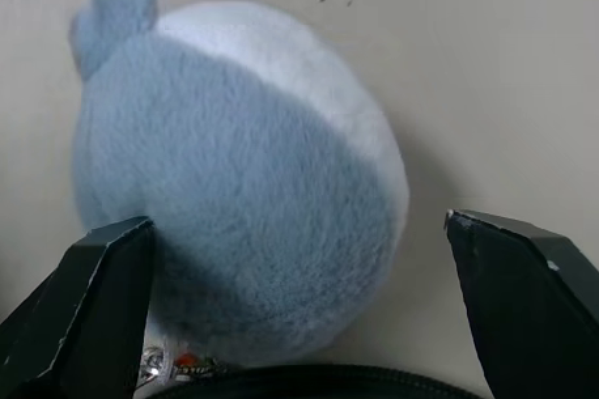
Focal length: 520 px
Q1. Any idea how wide the grey-blue plush toy is in cm?
A1. 6.5 cm

Q2. What's the z-distance of the grey-blue plush toy from the camera in cm?
A2. 9.0 cm

